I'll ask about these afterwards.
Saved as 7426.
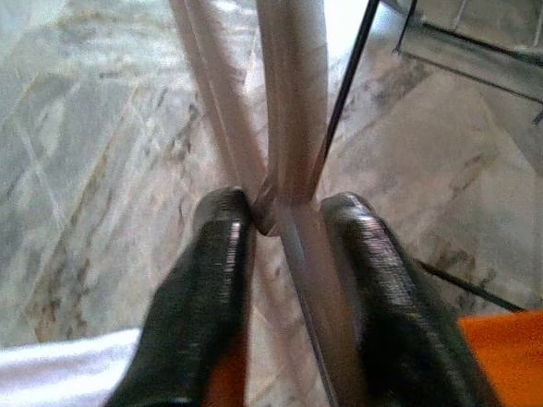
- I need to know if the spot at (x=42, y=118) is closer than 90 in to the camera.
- yes
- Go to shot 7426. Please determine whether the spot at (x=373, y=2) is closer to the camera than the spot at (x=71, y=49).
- yes
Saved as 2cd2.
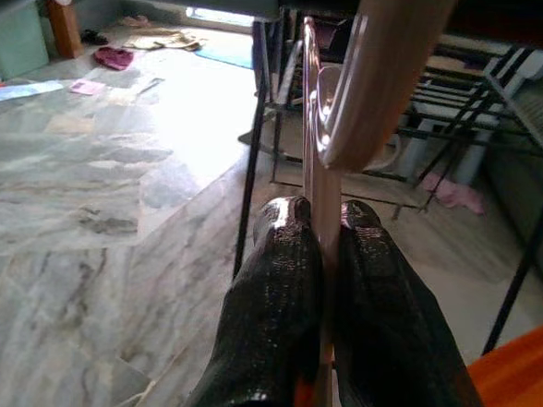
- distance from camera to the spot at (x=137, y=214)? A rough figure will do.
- 45 in
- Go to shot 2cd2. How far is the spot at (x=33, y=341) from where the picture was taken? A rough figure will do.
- 33 in
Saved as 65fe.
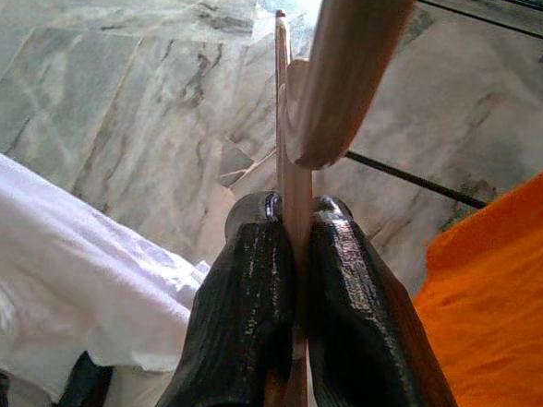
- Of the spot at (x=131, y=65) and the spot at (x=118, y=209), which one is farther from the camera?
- the spot at (x=131, y=65)
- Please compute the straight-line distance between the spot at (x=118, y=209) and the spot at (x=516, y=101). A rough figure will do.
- 41 in
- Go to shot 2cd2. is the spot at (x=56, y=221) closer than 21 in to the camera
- no
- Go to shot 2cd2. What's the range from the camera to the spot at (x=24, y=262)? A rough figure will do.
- 38 in
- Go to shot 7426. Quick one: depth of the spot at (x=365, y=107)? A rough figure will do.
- 41 in
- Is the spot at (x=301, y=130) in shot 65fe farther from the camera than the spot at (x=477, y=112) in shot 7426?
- no
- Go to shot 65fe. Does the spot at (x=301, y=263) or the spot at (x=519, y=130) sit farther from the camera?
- the spot at (x=519, y=130)
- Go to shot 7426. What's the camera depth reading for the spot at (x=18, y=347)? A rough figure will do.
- 30 in
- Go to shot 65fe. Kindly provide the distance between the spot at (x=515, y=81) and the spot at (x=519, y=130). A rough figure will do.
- 7 in
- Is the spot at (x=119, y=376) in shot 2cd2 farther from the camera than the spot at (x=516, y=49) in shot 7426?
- no
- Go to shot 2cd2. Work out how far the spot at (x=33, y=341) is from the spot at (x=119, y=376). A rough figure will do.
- 8 in
